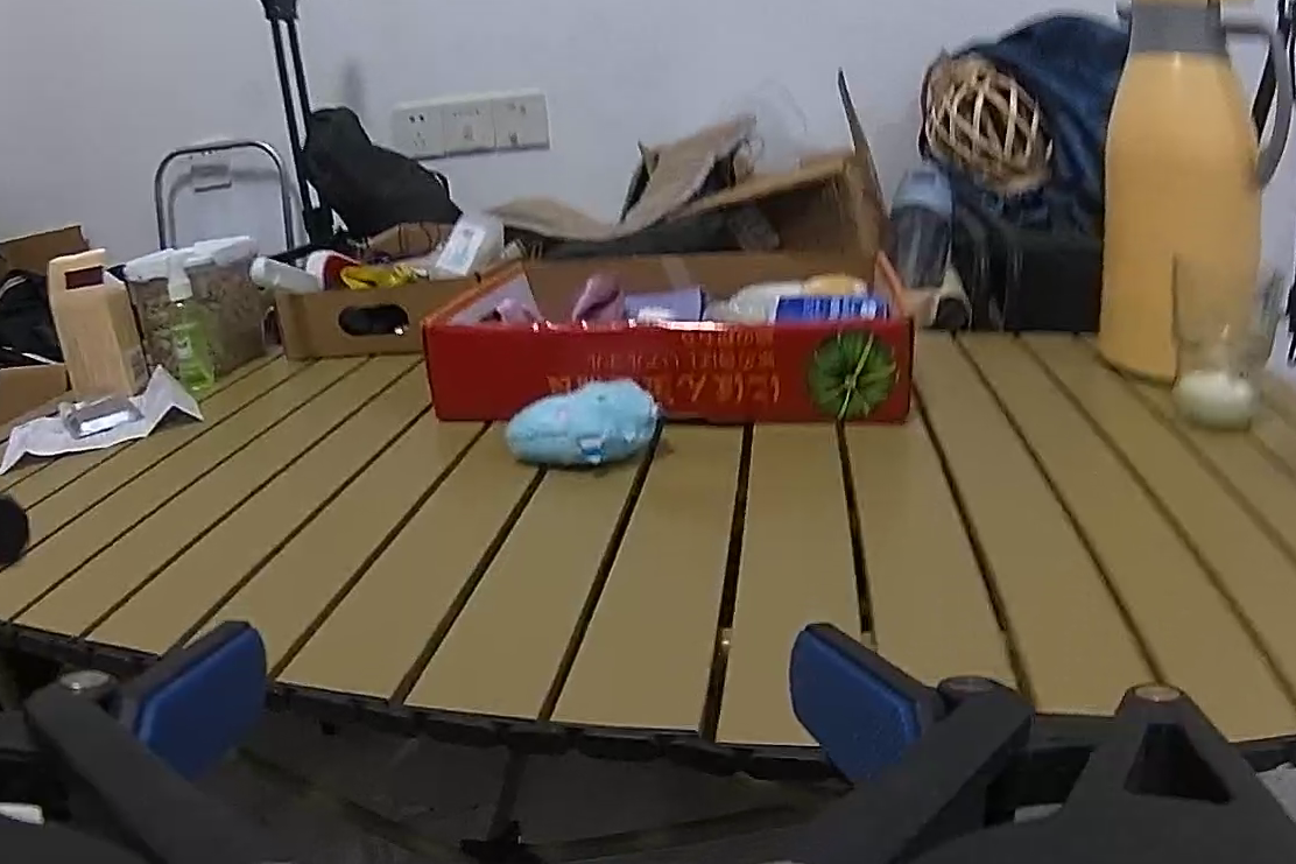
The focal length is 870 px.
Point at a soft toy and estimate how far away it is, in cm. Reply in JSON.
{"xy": [584, 423], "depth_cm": 49.0}
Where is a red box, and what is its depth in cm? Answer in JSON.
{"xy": [671, 363], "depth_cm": 54.1}
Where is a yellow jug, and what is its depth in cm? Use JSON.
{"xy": [1178, 194], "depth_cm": 47.5}
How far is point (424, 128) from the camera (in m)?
1.335
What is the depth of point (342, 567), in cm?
42.4
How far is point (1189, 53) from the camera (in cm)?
44.9
